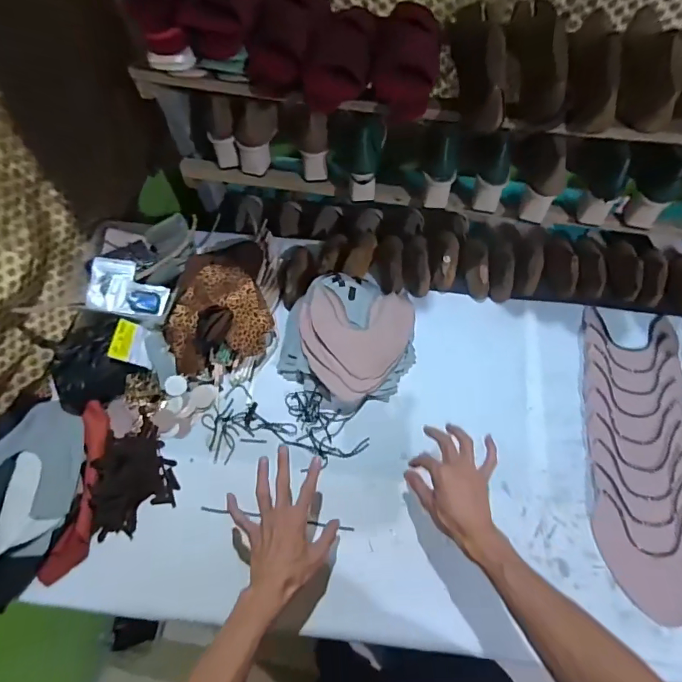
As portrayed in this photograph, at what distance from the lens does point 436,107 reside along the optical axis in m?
0.642

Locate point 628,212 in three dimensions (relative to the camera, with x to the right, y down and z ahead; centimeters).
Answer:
(51.1, -22.7, 77.7)

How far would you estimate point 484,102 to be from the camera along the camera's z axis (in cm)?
60.8

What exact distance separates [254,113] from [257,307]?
34.6cm

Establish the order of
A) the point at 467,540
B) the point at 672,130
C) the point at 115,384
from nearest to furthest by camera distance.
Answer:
the point at 467,540
the point at 672,130
the point at 115,384

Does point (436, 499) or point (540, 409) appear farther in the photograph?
point (540, 409)

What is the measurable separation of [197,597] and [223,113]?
0.792m

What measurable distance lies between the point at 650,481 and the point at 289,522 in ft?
1.832

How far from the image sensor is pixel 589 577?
2.082 feet

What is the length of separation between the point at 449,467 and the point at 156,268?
2.053 ft

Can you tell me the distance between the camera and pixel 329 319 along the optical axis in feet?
2.565

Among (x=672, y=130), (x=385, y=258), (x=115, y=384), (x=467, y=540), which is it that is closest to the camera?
(x=467, y=540)

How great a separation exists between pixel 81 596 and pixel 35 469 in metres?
0.203

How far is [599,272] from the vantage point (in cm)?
81.0

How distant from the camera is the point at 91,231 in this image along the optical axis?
36.85 inches

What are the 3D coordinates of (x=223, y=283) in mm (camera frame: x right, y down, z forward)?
(-208, -102, 794)

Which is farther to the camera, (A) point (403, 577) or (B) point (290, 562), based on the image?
(A) point (403, 577)

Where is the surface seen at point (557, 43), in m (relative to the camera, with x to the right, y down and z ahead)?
(0.288, -0.395, 0.582)

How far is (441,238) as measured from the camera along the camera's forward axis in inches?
35.50

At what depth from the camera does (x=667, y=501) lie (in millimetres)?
668

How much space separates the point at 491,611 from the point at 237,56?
33.94 inches

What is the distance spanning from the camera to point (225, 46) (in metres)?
0.626
